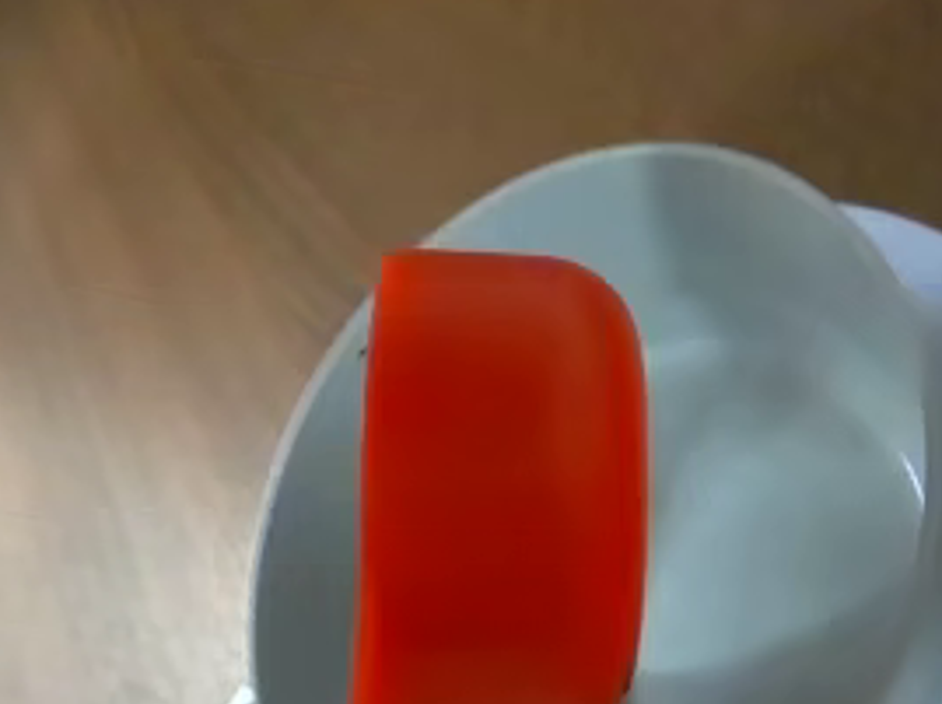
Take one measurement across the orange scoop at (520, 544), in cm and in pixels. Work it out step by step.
True span ≈ 2.6 cm
Edge pixels: (361, 535), (644, 551)
Span in the image = sqrt((644 - 361)^2 + (551 - 535)^2) = 283 px
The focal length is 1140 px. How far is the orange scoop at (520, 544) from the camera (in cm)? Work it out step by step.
Distance = focal length * true span / span in the image = 1140 * 2.6 / 283 = 10.5 cm
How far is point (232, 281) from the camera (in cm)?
41.8
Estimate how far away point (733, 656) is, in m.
0.184
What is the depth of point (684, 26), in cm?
29.7
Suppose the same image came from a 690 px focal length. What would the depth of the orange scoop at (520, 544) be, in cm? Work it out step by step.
Distance = focal length * true span / span in the image = 690 * 2.6 / 283 = 6.3 cm
